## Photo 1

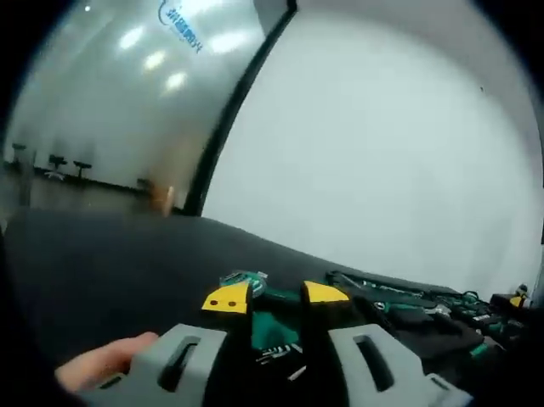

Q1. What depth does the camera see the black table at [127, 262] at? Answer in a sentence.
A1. The z-distance from the camera to the black table at [127, 262] is 15.4 cm.

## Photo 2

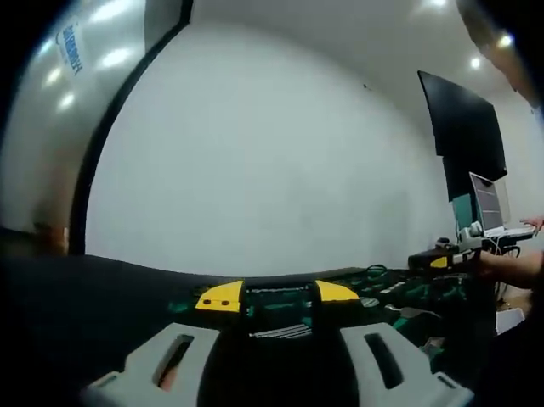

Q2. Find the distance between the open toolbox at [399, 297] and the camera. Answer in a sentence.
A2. In camera coordinates, the open toolbox at [399, 297] has a depth of 22.1 cm.

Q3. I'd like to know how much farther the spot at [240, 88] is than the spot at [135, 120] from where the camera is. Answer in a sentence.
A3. Along the optical axis, the spot at [240, 88] is offset behind the spot at [135, 120] by 22.9 cm.

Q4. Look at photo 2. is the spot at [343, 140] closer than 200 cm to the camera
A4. yes

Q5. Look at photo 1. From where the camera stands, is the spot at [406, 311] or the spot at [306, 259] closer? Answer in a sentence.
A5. Of the spot at [406, 311] and the spot at [306, 259], nearest the camera position is the spot at [406, 311].

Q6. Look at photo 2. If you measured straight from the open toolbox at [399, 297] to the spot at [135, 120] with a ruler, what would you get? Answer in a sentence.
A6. The vector from the open toolbox at [399, 297] to the spot at [135, 120] has a length of 99.1 cm.

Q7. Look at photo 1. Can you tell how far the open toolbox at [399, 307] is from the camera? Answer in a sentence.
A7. Measured from the camera, the open toolbox at [399, 307] is 18.6 cm away.

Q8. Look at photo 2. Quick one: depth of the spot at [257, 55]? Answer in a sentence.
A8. The spot at [257, 55] lies at roughly 84.0 cm from the camera.

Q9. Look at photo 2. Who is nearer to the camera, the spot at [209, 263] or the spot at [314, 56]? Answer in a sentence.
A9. The spot at [209, 263] and the spot at [314, 56] differ in depth, and the closer of them is the spot at [209, 263].

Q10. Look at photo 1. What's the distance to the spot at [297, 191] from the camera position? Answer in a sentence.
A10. The camera sees the spot at [297, 191] at a depth of 64.3 cm.

